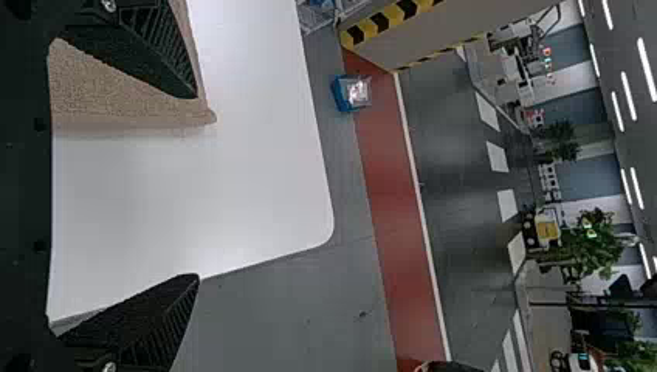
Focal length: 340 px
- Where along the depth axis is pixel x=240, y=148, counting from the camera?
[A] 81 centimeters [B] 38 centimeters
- B
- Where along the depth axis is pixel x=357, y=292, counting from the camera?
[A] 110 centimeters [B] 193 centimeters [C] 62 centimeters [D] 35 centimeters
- B
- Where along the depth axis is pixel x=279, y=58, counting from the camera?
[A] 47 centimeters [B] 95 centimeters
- A
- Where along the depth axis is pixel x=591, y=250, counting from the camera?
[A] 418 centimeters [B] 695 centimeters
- B
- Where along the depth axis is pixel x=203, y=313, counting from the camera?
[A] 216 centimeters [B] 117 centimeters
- B
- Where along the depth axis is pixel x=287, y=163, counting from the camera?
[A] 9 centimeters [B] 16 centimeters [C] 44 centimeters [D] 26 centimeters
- C
